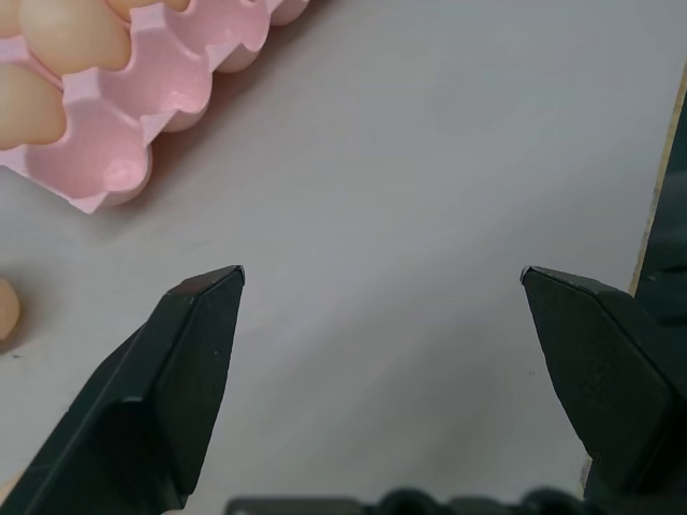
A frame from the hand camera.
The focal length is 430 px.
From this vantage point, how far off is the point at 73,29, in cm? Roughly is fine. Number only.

18

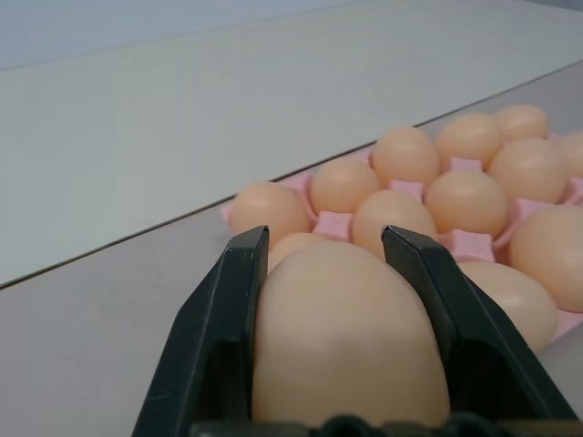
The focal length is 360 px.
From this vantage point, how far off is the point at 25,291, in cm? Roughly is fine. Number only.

18

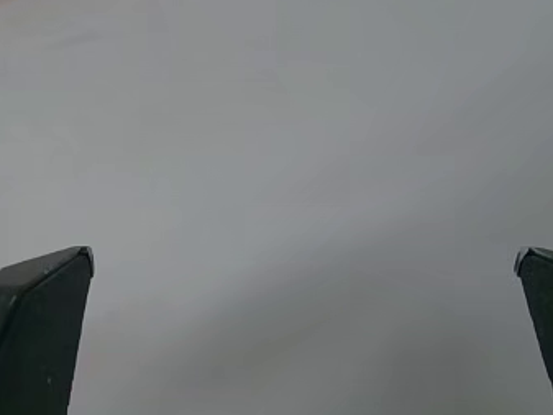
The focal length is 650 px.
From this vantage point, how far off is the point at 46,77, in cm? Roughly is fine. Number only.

18

